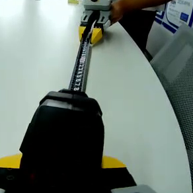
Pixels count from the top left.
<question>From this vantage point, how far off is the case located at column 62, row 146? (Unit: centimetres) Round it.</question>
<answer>Maybe 7 cm.</answer>
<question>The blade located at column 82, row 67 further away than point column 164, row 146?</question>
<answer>Yes.</answer>
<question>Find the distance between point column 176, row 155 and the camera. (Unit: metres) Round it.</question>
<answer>Approximately 0.17 m.</answer>
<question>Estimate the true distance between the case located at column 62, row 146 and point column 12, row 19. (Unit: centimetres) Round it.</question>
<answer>Straight line: 57 cm.</answer>
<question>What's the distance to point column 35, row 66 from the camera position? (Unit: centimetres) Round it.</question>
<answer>Its depth is about 22 cm.</answer>
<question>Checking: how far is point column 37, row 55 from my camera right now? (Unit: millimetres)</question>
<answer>It's about 253 mm away.</answer>
